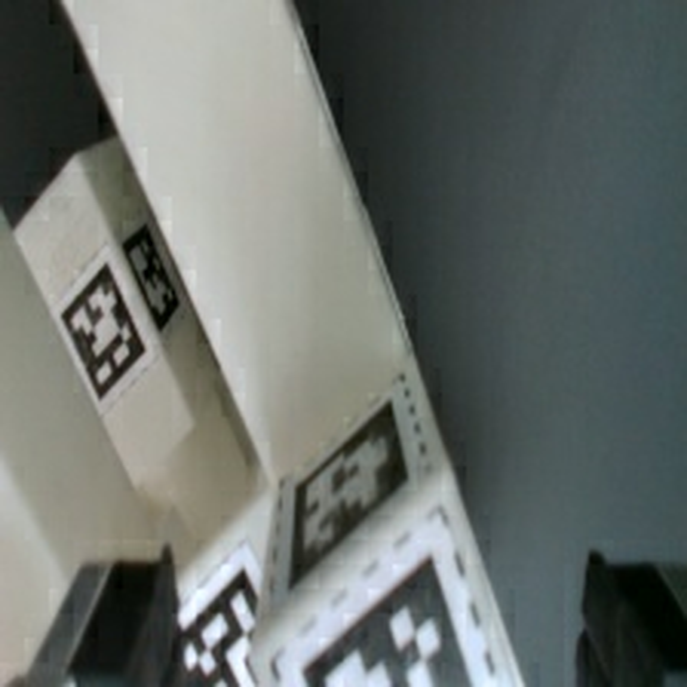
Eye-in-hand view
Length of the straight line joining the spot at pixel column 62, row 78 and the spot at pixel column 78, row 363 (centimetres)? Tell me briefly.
6 centimeters
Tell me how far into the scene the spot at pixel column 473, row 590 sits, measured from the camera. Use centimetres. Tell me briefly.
Approximately 6 centimeters.
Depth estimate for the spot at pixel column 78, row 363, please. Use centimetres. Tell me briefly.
16 centimeters or so.
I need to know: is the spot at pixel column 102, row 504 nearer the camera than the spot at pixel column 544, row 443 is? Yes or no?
Yes
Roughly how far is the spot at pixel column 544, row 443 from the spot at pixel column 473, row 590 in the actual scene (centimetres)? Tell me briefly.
Best guess: 16 centimeters.
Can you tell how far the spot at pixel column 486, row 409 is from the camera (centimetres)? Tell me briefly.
Estimated at 20 centimeters.
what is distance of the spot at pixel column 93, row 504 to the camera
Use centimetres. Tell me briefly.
Roughly 10 centimeters.
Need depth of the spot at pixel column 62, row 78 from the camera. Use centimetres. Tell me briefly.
Estimated at 17 centimeters.
